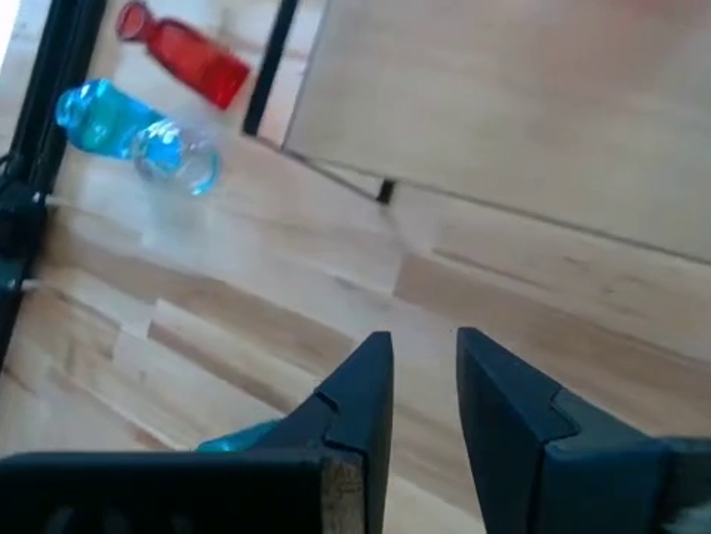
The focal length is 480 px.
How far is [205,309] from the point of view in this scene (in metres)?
0.484

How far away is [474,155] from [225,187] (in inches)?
12.65

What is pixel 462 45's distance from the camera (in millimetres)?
232

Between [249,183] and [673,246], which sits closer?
[673,246]

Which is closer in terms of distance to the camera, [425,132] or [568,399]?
[568,399]

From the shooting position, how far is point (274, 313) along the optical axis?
446 millimetres

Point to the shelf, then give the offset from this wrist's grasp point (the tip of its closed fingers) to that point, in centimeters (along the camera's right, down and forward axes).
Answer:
[591,120], offset (8.7, -8.2, 9.4)

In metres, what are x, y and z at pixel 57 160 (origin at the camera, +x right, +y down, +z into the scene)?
(-0.367, -0.131, 0.606)

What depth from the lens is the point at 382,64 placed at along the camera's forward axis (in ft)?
0.823

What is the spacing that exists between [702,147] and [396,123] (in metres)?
0.135

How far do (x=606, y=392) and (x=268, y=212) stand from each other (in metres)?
0.320

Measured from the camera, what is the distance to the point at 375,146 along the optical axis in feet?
0.817

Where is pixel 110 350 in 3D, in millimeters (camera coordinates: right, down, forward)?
(-270, 92, 540)

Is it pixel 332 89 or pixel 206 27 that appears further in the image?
pixel 206 27

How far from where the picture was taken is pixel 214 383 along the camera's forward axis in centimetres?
47.1

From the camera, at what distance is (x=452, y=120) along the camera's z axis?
23.1 centimetres

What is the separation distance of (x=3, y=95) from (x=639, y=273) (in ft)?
2.610

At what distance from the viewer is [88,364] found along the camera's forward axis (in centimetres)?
55.4
